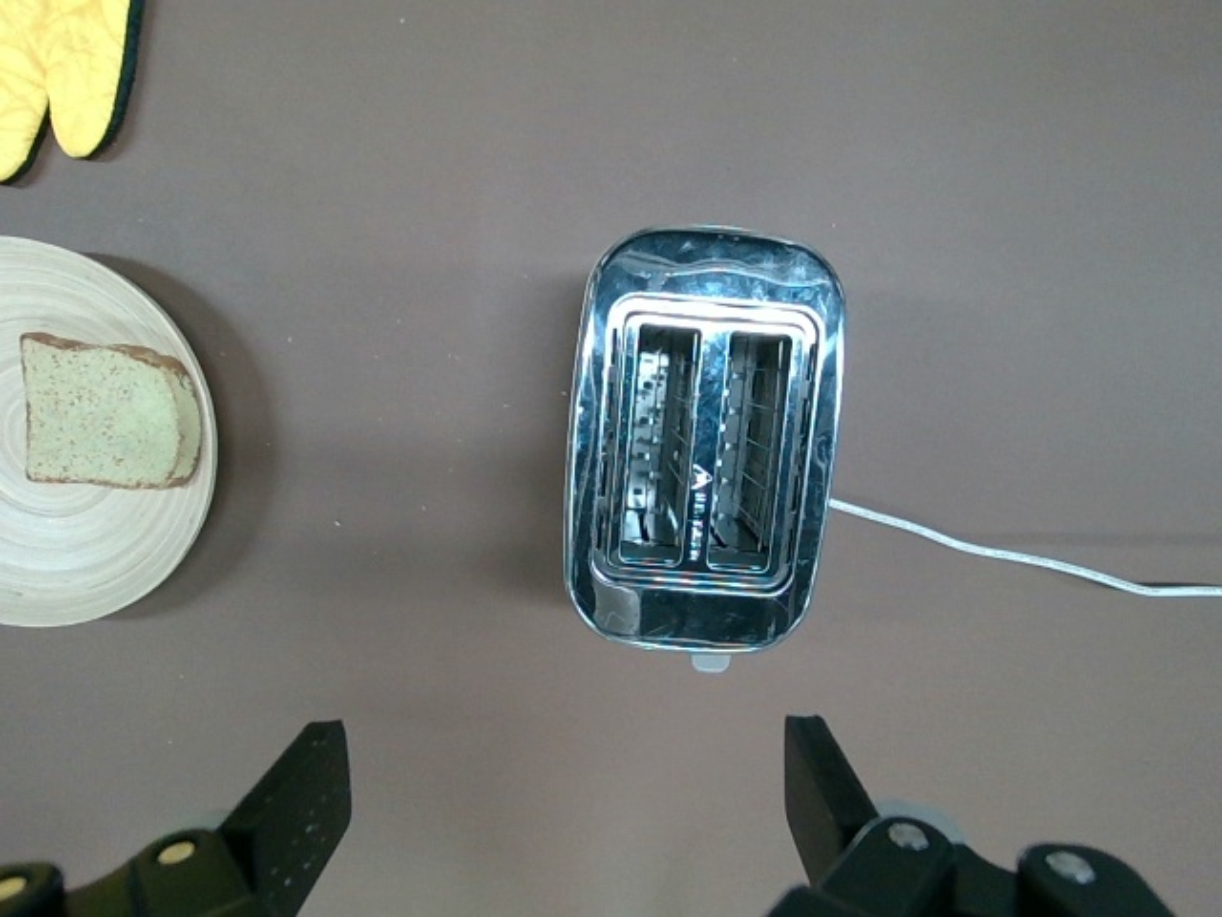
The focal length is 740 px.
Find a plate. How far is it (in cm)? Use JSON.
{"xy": [86, 549], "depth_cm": 59.8}
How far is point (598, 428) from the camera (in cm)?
42.4
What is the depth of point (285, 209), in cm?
58.3
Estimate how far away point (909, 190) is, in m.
0.58
